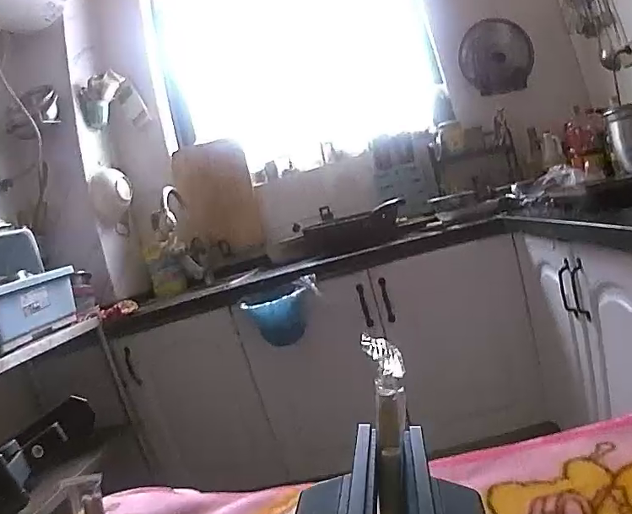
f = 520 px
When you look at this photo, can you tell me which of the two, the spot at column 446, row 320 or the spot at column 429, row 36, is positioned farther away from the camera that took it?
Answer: The spot at column 429, row 36
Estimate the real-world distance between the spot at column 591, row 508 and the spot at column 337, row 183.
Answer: 1.7 m
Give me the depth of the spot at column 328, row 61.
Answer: 2.0 m
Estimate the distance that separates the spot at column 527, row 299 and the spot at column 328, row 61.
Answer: 1.3 m
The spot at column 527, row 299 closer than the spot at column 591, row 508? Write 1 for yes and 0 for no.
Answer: 0
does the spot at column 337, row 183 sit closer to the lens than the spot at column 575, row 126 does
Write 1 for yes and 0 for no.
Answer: 0
